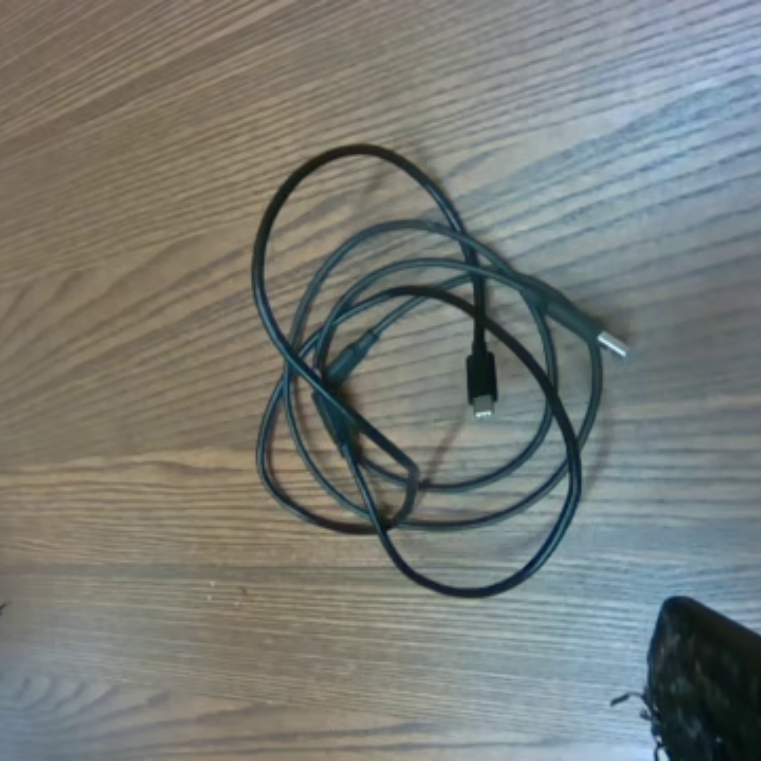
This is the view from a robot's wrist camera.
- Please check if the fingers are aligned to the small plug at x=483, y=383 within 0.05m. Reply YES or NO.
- NO
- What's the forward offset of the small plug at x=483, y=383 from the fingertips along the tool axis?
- 8.0in
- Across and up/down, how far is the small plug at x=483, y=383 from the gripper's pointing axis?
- right by 2.8in and down by 2.3in
